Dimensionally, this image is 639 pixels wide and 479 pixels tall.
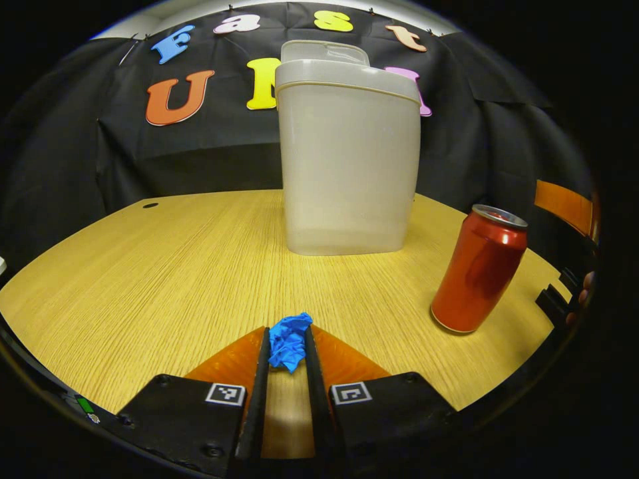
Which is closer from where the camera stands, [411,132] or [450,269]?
[450,269]

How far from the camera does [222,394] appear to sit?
5.4cm

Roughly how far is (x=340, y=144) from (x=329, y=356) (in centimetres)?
21.5

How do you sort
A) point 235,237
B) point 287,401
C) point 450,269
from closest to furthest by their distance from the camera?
point 287,401, point 450,269, point 235,237

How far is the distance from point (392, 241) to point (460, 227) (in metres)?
0.258

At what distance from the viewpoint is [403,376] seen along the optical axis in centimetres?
7.0

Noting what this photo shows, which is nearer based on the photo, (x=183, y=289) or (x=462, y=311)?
(x=462, y=311)

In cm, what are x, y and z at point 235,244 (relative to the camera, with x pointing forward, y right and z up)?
(28.5, -11.8, -0.8)

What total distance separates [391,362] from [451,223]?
42.4 centimetres

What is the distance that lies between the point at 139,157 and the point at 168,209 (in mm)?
396

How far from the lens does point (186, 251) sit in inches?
9.93

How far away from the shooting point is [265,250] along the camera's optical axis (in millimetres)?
276

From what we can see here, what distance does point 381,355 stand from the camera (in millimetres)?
132

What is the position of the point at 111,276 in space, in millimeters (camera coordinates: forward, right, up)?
(169, -264, -53)

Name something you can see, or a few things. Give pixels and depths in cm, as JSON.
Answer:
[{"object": "crumpled paper", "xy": [289, 342], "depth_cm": 12.8}, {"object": "open-lidded bin", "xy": [348, 159], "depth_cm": 21.5}]

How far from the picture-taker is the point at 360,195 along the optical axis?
23.9 centimetres

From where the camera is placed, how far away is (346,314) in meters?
0.174

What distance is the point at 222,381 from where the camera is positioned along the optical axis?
0.069 metres
